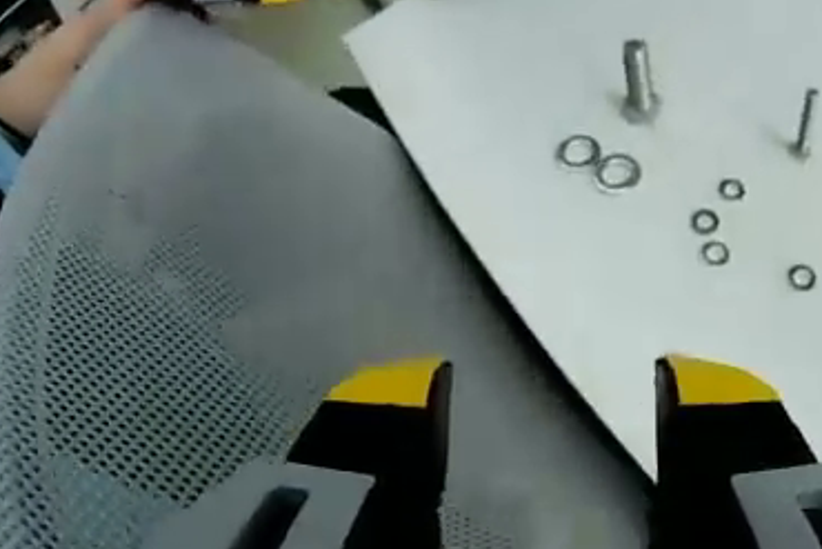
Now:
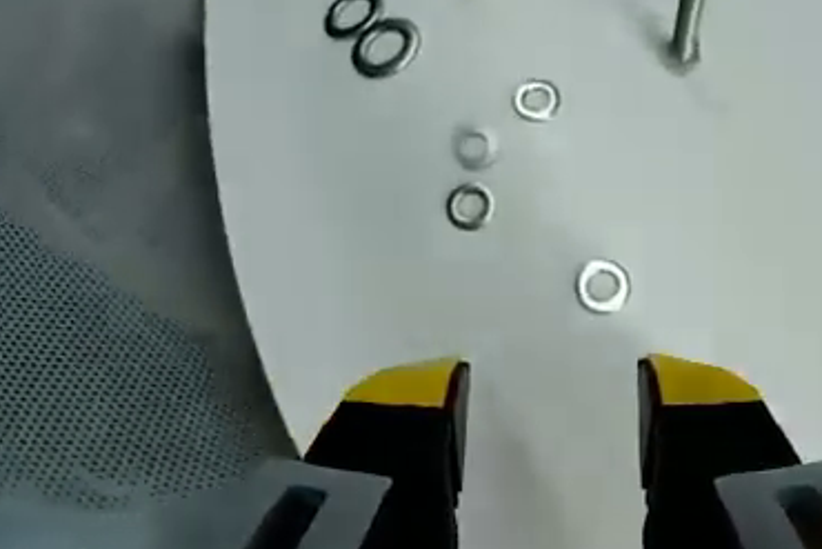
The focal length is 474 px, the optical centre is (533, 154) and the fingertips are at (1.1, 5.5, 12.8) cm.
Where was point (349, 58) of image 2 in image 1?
[588, 182]
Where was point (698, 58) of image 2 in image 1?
[810, 150]
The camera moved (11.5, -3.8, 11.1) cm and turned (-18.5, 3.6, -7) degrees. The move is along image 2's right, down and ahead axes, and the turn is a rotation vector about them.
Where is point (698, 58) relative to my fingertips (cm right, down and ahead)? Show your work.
In image 1: (810, 150)
Lens distortion: too large to triangulate
Estimated depth ≈ 19.0 cm
Right of the camera ≈ 7.0 cm
Down from the camera ≈ -4.1 cm
From the fingertips = (right, down, depth) - fingertips = (7.0, -4.1, 19.0) - (1.1, 5.5, 12.8) = (5.9, -9.6, 6.2) cm
Would the fingertips close on that exact spot? no
